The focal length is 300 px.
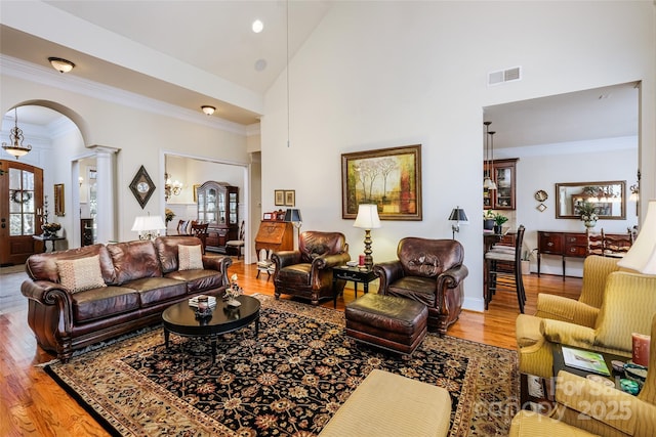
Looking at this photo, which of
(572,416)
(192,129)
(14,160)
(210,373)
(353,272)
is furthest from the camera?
(14,160)

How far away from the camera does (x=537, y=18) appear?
374cm

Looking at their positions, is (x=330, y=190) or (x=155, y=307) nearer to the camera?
(x=155, y=307)

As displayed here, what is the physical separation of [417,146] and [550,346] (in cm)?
323

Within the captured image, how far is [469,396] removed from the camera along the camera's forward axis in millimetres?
2240

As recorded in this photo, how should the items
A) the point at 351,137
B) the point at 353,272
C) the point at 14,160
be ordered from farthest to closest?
the point at 14,160, the point at 351,137, the point at 353,272

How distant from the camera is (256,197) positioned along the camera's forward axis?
793 cm

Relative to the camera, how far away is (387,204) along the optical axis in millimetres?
4953

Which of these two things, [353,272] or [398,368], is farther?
[353,272]

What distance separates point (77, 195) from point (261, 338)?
23.4ft

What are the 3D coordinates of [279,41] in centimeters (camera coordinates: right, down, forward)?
(-90, -330, 557)

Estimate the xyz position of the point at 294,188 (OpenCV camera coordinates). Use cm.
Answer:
(-67, -60, 604)

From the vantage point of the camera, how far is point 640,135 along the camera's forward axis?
11.0 ft

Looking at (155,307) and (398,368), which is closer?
(398,368)

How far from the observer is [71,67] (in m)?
4.12

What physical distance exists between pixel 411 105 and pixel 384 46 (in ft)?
3.74

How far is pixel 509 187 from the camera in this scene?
280 inches

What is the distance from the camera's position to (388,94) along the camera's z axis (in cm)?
487

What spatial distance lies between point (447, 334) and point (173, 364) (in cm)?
285

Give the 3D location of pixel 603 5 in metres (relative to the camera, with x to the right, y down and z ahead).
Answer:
(3.12, -2.42, 3.40)

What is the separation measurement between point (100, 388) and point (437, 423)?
2539 mm

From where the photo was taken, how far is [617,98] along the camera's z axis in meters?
4.03

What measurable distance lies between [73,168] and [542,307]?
31.2 ft
